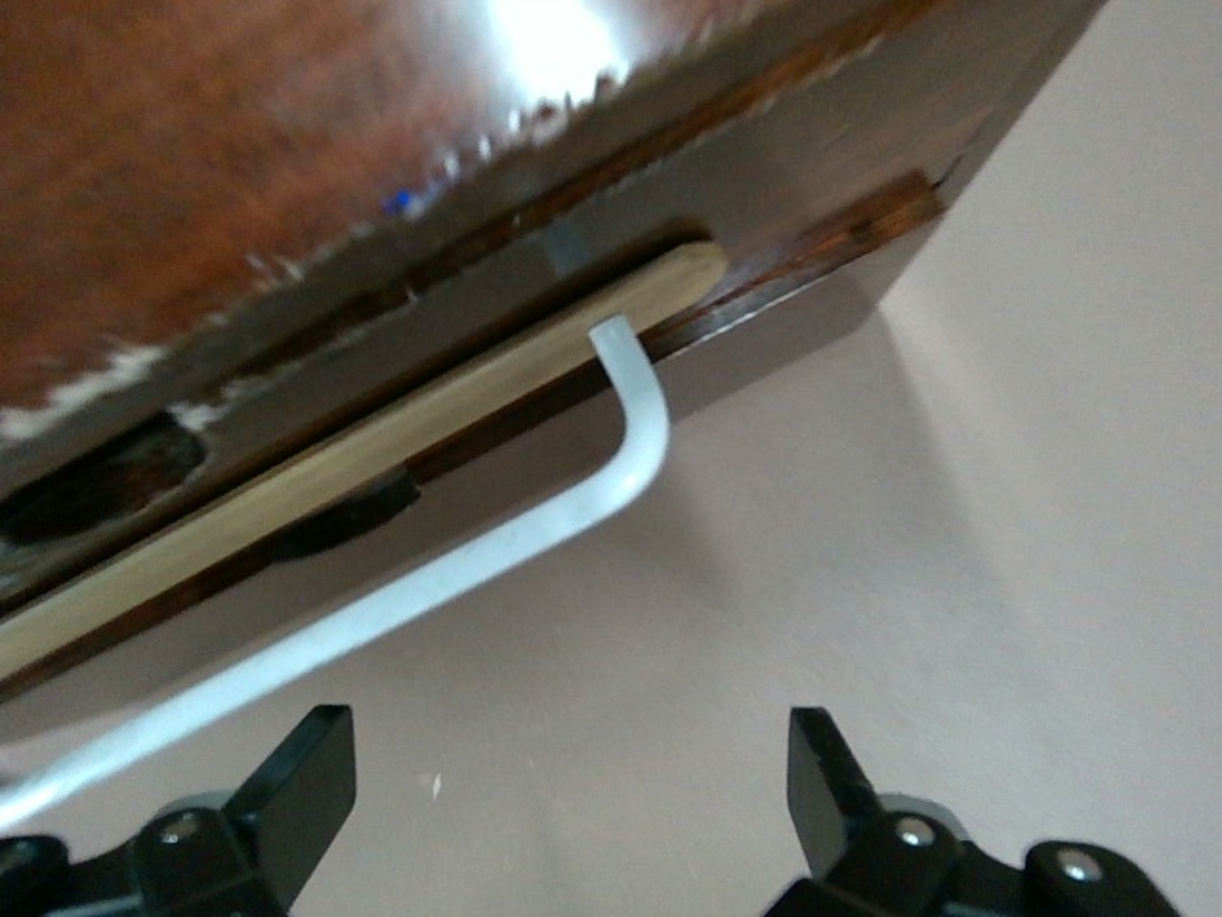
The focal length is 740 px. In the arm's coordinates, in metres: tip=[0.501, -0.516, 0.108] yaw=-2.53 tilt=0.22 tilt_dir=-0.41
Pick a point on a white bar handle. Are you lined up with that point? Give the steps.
White bar handle: at (592, 501)
Where the gripper would land: (627, 661)
Offset right in the image ≈ 0.012 m (as if seen from straight overhead; perspective puts the point's pixel left of the landing spot)
Offset up in the image ≈ 0.052 m
Image right, in the arm's axes = (cos(yaw), sin(yaw)) = (cos(-2.53), sin(-2.53)) = (-0.819, -0.574)
Image up, in the arm's axes = (-sin(yaw), cos(yaw)) = (0.574, -0.819)
Move = offset right × image right + offset up × image up = 0.012 × (-0.819, -0.574) + 0.052 × (0.574, -0.819) = (0.020, -0.049) m
New position = tip + move = (0.501, -0.516) + (0.020, -0.049) = (0.521, -0.565) m
Distance to move = √(0.020² + (-0.049)²) = 0.053 m
Lined up (within 0.02 m)? 0.053 ≥ 0.02, so no
